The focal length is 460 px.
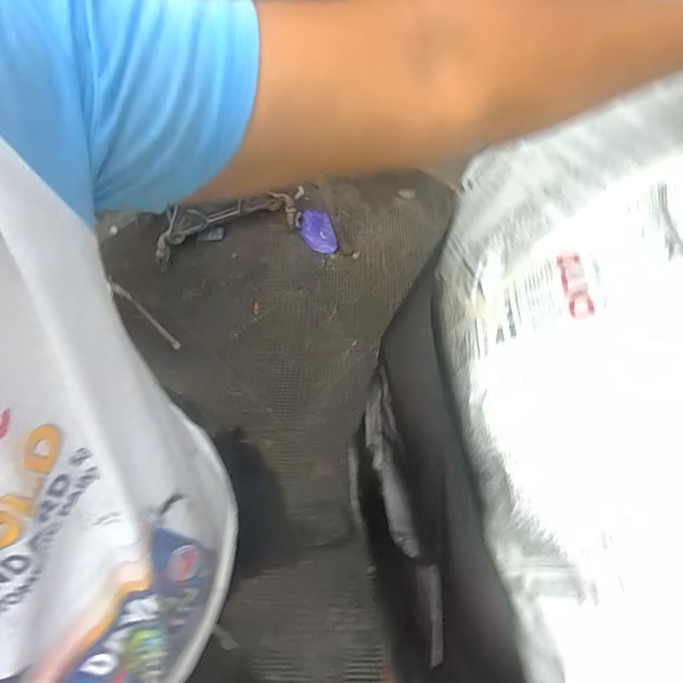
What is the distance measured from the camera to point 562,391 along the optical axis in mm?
389

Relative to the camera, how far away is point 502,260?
1.481 feet

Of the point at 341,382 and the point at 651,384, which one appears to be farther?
the point at 341,382

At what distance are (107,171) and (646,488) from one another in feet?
1.303

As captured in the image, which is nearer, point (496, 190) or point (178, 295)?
point (496, 190)

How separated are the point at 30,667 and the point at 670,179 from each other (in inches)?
23.12

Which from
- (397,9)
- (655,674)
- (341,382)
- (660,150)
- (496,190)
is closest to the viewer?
(397,9)

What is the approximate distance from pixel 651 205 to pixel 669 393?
6.35 inches

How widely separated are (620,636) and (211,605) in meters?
0.418

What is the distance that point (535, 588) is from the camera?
1.161 feet

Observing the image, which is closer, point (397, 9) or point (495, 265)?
point (397, 9)

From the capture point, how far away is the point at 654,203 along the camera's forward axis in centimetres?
39.1

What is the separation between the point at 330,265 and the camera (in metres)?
1.833

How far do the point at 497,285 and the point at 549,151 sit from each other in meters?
0.152

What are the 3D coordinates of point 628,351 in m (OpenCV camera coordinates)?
(0.228, 0.008, 0.365)

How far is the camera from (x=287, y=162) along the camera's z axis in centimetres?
25.6

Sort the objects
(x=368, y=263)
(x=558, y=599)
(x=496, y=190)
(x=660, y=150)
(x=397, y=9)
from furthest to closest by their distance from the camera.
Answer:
(x=368, y=263)
(x=496, y=190)
(x=660, y=150)
(x=558, y=599)
(x=397, y=9)

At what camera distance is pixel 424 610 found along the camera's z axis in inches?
22.55

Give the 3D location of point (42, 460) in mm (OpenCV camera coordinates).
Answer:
(-156, 62, 245)

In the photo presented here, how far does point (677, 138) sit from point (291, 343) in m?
1.386

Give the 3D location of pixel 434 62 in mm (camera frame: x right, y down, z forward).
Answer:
(51, -153, 254)

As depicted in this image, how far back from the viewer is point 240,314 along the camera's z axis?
175.8 centimetres

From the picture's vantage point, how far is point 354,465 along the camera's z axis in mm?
986
